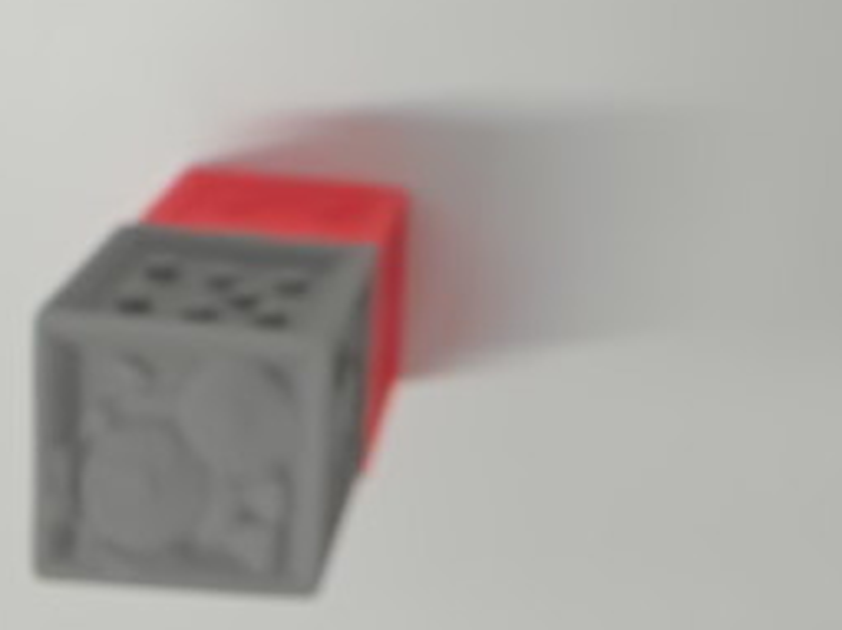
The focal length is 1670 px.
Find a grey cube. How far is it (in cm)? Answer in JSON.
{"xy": [199, 361], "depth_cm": 30.8}
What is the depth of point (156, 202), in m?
0.380
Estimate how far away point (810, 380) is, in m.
0.426
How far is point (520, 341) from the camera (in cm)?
42.3
